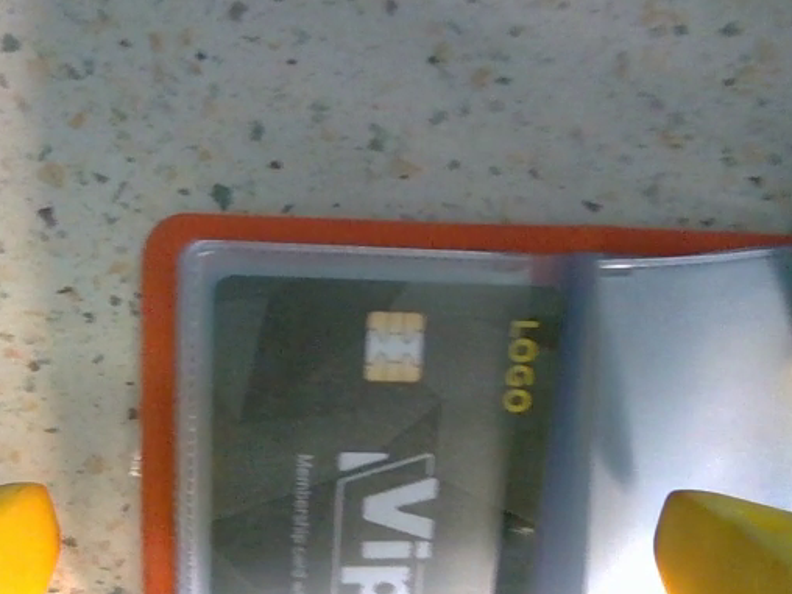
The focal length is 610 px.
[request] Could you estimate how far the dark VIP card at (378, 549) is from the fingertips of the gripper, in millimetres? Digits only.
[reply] 21
